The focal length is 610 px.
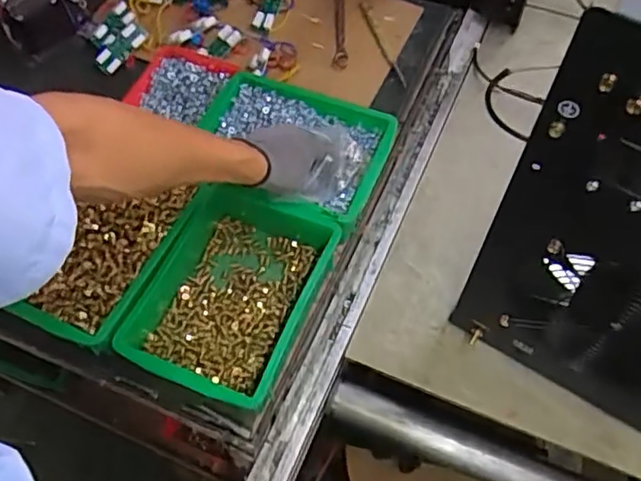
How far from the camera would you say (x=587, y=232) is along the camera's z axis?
0.51 meters

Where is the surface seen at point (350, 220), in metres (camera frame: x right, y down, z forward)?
(0.036, -0.024, 0.726)

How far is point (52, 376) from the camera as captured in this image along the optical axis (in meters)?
1.03

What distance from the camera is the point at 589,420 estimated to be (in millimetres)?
682

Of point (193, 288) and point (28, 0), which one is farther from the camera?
point (28, 0)

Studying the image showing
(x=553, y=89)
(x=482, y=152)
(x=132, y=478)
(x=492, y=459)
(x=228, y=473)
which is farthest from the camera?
(x=132, y=478)

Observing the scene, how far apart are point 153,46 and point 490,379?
0.69 metres

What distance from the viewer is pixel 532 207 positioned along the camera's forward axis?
50.3cm

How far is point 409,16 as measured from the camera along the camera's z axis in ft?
3.24

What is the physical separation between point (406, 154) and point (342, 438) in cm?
42.2

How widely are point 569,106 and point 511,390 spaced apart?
1.365ft

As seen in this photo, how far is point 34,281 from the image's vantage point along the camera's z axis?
390mm

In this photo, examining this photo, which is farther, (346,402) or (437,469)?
(437,469)

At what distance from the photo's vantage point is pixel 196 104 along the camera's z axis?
0.86 meters

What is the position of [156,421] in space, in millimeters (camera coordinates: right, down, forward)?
(-271, 299, 1001)

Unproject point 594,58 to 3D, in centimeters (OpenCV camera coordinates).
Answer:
(16.2, -10.8, 35.9)

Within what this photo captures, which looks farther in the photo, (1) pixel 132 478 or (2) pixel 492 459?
(1) pixel 132 478

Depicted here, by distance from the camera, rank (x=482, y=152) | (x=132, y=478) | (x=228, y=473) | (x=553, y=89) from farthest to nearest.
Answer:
(x=132, y=478), (x=228, y=473), (x=482, y=152), (x=553, y=89)

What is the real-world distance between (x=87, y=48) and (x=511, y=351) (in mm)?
762

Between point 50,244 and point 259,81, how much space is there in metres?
0.52

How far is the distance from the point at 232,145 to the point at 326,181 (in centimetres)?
18.6

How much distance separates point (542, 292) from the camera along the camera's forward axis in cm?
60.6

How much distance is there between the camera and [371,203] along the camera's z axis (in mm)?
822
